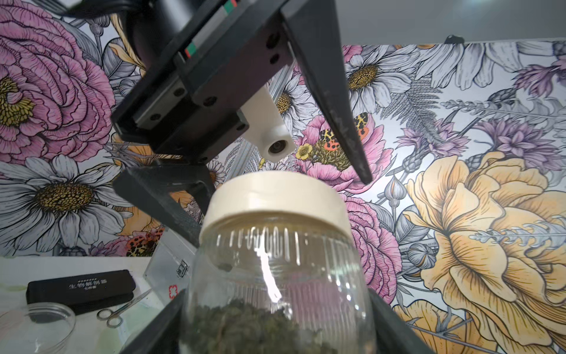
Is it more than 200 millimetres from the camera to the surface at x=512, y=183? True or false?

true

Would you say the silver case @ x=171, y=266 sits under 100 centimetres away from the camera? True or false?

true

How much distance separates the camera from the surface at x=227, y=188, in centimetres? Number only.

9.4

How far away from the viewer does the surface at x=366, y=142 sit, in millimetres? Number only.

574

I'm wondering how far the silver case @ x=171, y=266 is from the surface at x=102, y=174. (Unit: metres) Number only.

0.298

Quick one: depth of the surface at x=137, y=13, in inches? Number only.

4.2

